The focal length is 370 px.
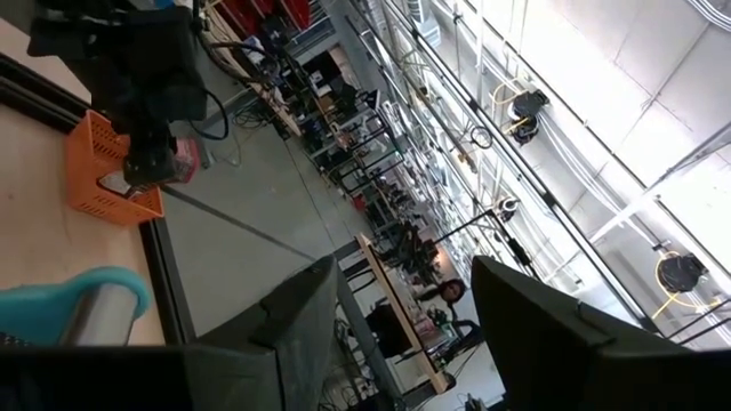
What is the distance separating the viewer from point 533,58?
12.218 feet

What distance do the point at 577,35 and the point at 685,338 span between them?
286.0 centimetres

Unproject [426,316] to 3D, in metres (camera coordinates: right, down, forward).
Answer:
(0.413, 0.761, 2.577)

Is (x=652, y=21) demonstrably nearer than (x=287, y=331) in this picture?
No

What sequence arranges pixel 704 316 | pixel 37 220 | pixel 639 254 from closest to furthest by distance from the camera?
1. pixel 37 220
2. pixel 704 316
3. pixel 639 254

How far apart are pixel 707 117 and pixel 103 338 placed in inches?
130.32

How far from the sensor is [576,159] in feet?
12.78

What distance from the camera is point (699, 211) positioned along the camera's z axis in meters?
2.79

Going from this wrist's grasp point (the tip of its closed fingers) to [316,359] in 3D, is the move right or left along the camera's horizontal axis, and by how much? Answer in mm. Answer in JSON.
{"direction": "left", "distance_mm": 22}

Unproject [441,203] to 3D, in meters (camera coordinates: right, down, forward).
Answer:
(1.050, -0.057, 5.250)

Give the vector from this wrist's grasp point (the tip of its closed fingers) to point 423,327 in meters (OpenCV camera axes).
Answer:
(0.373, 0.803, 2.433)

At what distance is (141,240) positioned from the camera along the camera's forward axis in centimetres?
56.3

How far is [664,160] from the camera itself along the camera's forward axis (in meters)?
2.88

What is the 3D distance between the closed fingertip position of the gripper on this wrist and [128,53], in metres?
0.39

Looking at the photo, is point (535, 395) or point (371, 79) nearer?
point (535, 395)

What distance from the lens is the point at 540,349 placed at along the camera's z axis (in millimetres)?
71

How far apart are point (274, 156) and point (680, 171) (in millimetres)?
4208

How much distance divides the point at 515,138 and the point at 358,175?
7.084 ft

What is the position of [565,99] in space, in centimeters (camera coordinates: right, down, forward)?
(193.9, -105.5, 358.5)

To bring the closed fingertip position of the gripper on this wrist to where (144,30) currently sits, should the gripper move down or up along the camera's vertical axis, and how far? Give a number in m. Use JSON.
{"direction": "up", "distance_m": 0.189}

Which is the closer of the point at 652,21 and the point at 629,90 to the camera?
the point at 652,21

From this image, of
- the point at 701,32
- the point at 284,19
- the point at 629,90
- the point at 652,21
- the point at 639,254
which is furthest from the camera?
the point at 284,19

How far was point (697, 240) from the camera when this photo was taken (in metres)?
2.91

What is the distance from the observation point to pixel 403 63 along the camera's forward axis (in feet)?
17.71

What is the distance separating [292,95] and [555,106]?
104.21 inches

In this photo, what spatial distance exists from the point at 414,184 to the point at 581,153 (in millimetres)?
2193

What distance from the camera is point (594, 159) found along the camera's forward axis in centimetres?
365.1
